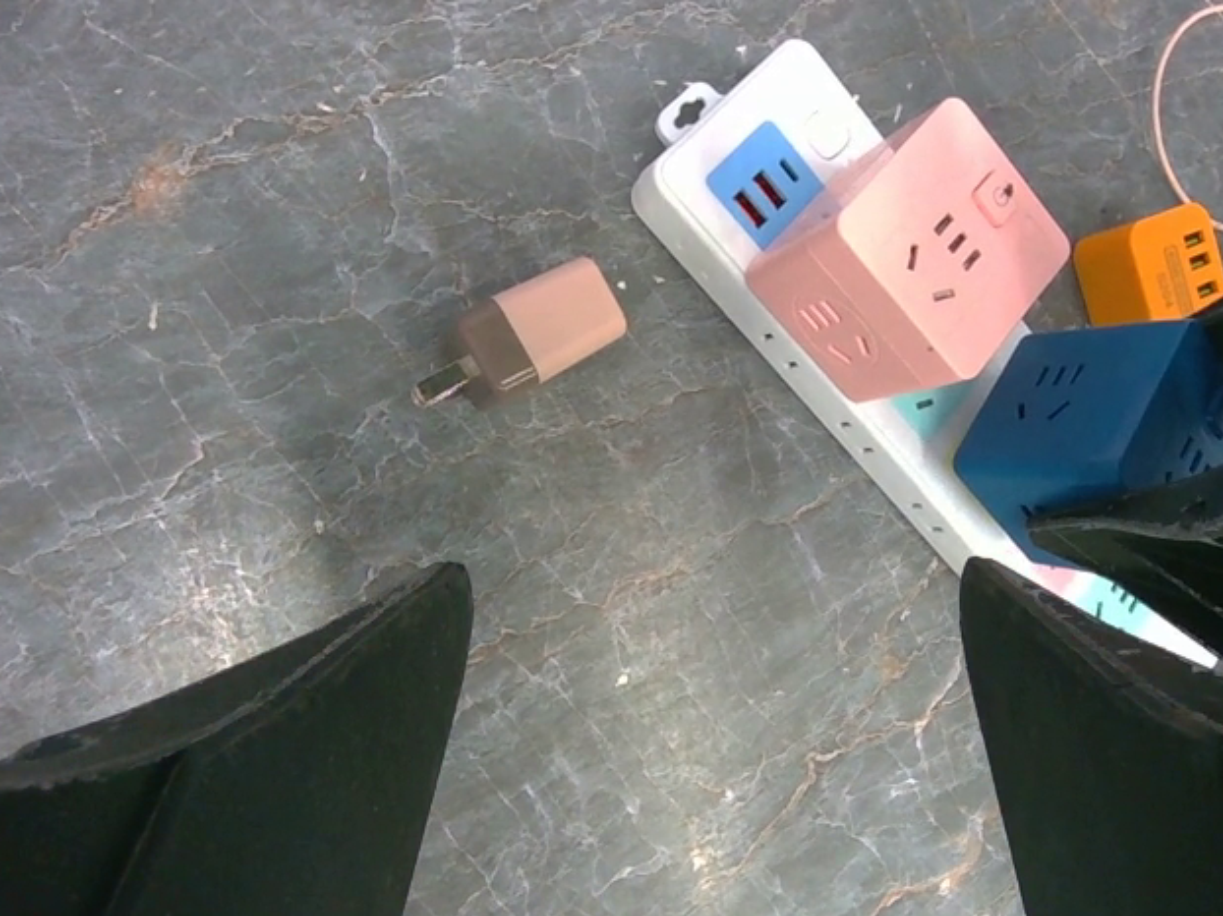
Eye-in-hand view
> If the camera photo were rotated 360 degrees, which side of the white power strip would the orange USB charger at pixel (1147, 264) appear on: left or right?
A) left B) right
B
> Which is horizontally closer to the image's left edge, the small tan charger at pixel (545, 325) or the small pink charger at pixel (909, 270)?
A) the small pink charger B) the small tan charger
B
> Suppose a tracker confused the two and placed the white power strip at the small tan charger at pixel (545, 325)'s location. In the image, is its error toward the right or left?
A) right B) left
B
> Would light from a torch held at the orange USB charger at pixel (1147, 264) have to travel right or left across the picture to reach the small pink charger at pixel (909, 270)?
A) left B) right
A
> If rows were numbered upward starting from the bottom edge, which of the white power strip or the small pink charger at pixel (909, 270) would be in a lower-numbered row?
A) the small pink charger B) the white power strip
B
